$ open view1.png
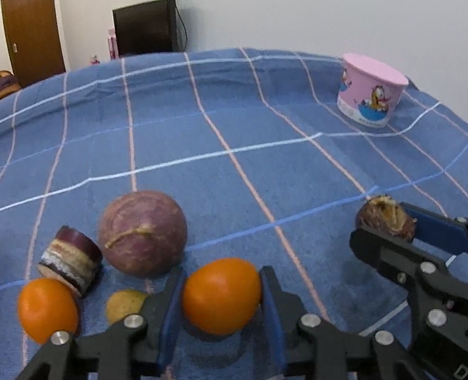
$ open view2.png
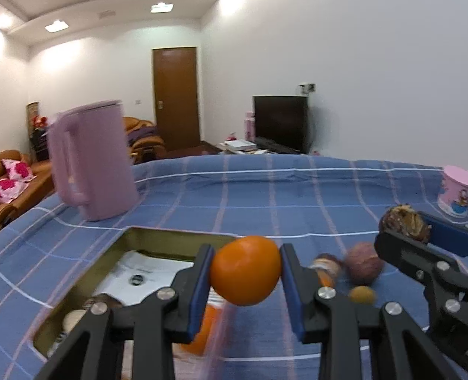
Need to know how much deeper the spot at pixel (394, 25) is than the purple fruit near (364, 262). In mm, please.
587 millimeters, approximately.
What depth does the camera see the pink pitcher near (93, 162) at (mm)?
Depth: 346 millimeters.
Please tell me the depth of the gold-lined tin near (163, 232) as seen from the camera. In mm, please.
Roughly 261 millimeters from the viewpoint.
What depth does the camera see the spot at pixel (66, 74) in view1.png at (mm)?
About 278 millimeters from the camera.
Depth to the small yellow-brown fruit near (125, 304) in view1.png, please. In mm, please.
Looks like 101 millimeters.
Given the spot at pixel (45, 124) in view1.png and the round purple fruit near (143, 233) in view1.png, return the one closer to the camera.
The round purple fruit near (143, 233) in view1.png is nearer the lens.
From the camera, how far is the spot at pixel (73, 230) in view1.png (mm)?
I'd estimate 120 millimeters.
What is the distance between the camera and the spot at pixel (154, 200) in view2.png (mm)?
442 millimeters from the camera.
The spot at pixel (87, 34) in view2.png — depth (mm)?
Around 2847 millimeters.
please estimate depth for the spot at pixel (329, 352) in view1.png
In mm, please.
Maybe 59 millimeters.
